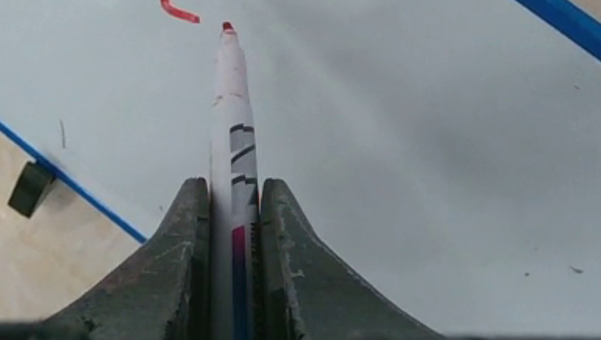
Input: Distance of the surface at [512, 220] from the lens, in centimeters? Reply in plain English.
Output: The surface at [512, 220] lies at roughly 20.3 cm from the camera.
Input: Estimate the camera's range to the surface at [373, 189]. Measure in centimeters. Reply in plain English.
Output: The distance from the camera to the surface at [373, 189] is 22.3 cm.
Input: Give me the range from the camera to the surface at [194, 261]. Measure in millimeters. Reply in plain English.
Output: From the viewpoint of this photo, the surface at [194, 261] is 96 mm away.
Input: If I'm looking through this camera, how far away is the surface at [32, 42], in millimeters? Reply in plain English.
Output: Relative to the camera, the surface at [32, 42] sits at a depth of 257 mm.
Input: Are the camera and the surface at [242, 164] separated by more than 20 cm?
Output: No
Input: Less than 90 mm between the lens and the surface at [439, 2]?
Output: No
